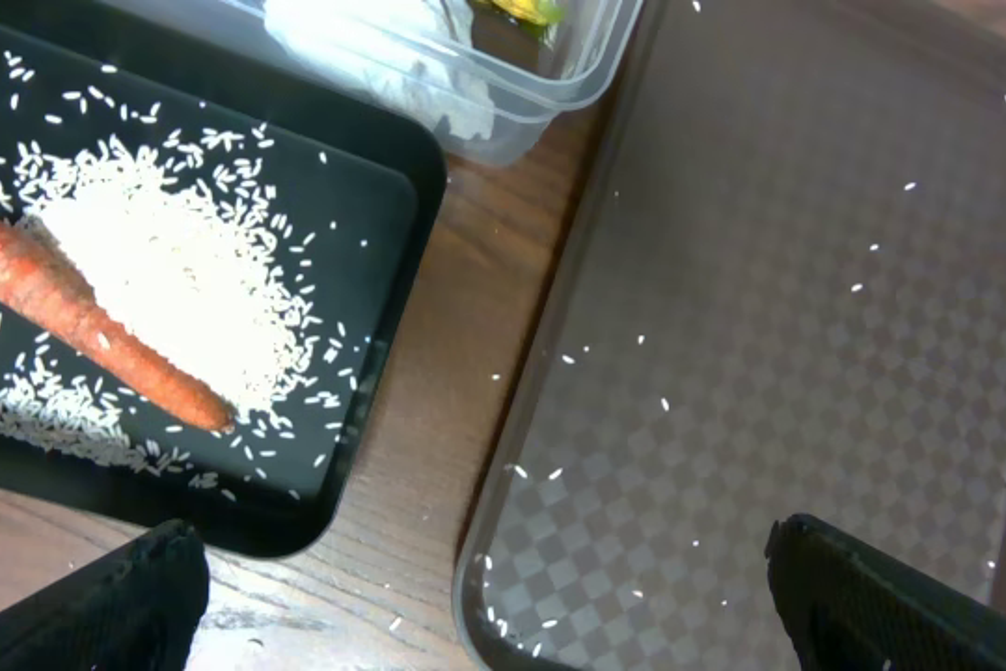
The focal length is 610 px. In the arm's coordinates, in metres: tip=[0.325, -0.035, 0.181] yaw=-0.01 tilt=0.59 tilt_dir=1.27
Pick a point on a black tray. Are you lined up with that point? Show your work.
Black tray: at (353, 161)
Spot straight below the gripper: (401, 451)
Offset right in the picture ~ -0.027 m
Offset up in the picture ~ 0.136 m
Picture right, in the arm's axes = (cos(yaw), sin(yaw)) = (cos(-0.01), sin(-0.01)) = (1.000, -0.010)
Picture up, in the arm's axes = (-sin(yaw), cos(yaw)) = (0.010, 1.000)
Move = offset right * picture right + offset up * picture up = -0.027 * (1.000, -0.010) + 0.136 * (0.010, 1.000) = (-0.026, 0.136) m
New position = tip + move = (0.325, -0.035) + (-0.026, 0.136) = (0.299, 0.101) m
Length of the move = sqrt((-0.026)**2 + 0.136**2) = 0.138 m
Lined up (within 0.02 m)? 0.138 >= 0.02, so no
